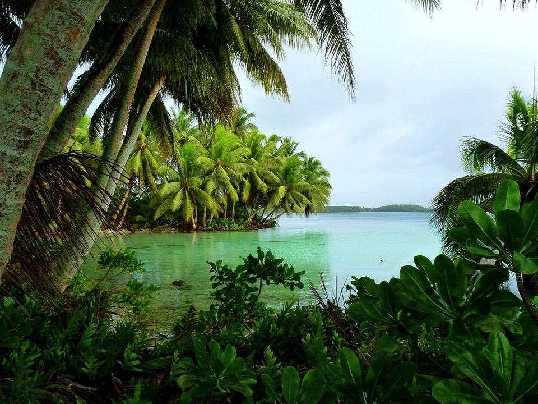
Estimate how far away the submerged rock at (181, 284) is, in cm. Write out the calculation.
Edges: (171, 283), (189, 286)
Physical size ~ 32.6 cm
Apparent size = sqrt((189 - 171)**2 + (286 - 283)**2) = 18 px
Focal length ~ 350 px
Distance = focal length * physical size / apparent size = 350 * 32.6 / 18 = 633.9 cm
